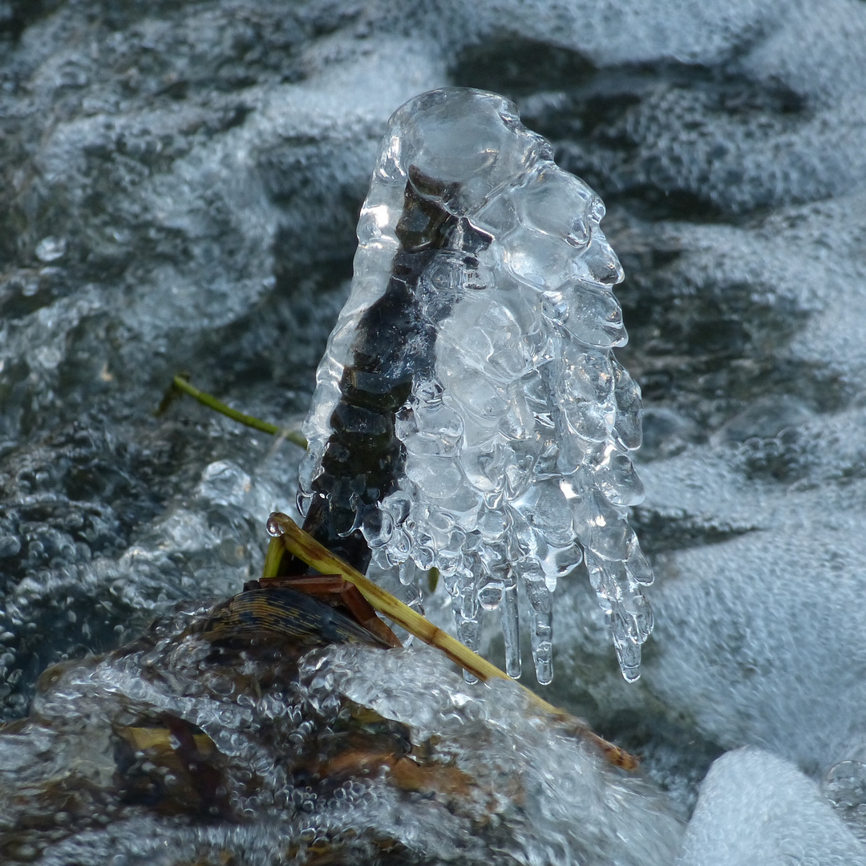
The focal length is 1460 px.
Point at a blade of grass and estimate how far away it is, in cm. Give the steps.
Pixel: (420, 626)
Endpoints: (269, 522), (636, 766)
Apparent span = √((636 - 269)² + (766 - 522)²) = 441 px
Real span ≈ 10.5 cm
Distance = focal length · real span / apparent span = 1460 · 10.5 / 441 = 34.8 cm
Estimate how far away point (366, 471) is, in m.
0.332
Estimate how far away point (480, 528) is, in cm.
34.2
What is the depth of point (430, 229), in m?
0.313
